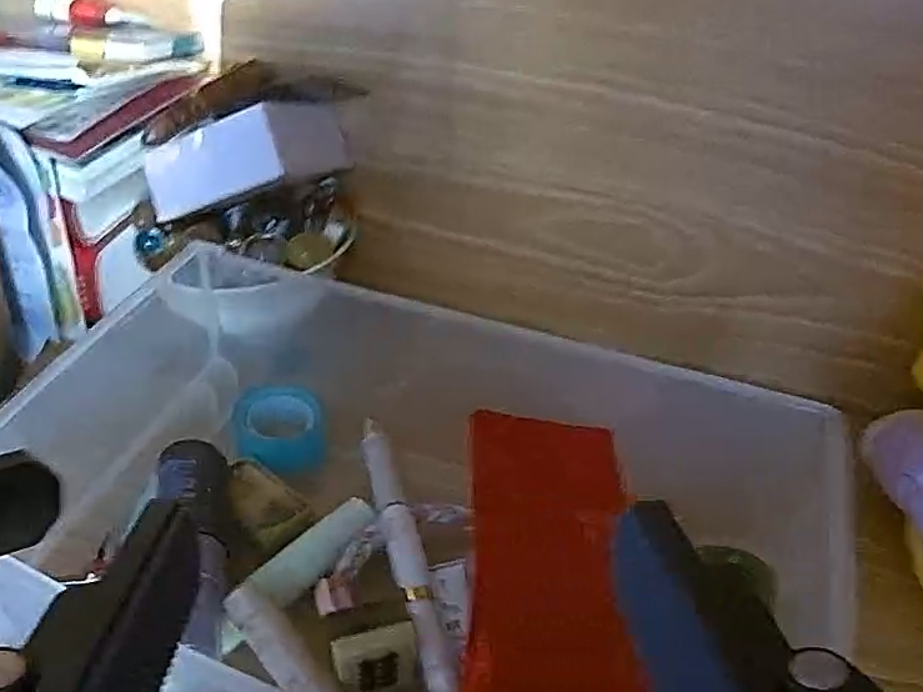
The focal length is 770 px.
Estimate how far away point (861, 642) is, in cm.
23.6
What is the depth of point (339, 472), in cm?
30.8
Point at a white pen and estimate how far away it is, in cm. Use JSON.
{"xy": [410, 556], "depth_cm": 24.5}
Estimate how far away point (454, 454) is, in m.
0.306
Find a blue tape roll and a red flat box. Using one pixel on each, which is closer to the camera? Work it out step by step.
Blue tape roll: pixel (279, 425), depth ≈ 31.9 cm
Red flat box: pixel (548, 596), depth ≈ 20.1 cm
Depths: 20.1 < 31.9
Answer: red flat box
